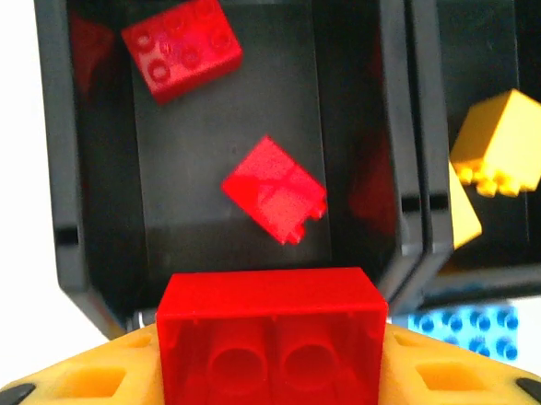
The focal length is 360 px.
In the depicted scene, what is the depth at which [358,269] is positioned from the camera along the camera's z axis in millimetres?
90

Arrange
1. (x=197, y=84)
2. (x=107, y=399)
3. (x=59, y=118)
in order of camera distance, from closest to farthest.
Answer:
1. (x=107, y=399)
2. (x=59, y=118)
3. (x=197, y=84)

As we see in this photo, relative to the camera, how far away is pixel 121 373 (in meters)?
0.070

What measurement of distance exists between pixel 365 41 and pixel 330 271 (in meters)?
0.095

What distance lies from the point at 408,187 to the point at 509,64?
0.487 ft

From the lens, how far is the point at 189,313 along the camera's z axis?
2.82 inches

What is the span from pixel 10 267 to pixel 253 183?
5.20 inches

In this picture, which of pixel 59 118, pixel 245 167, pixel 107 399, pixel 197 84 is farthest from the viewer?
pixel 197 84

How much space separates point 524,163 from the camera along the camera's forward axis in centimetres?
18.0

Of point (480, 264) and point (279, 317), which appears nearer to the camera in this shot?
point (279, 317)

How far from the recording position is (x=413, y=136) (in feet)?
0.412

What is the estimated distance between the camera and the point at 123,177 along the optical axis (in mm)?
160

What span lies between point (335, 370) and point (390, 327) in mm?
19

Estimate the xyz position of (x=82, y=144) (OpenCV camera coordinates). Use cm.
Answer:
(-6.1, -1.9, 11.6)

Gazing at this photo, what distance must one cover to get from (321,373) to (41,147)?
17.8 centimetres

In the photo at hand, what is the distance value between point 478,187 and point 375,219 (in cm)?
9.8

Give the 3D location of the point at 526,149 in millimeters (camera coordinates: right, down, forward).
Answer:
(128, -26, 180)

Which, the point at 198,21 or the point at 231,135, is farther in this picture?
the point at 231,135

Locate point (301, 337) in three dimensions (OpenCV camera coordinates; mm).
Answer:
(6, 28, 74)

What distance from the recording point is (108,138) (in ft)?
0.469

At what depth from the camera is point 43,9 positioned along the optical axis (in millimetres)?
111

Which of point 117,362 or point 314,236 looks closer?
point 117,362

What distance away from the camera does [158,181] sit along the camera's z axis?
0.188 metres
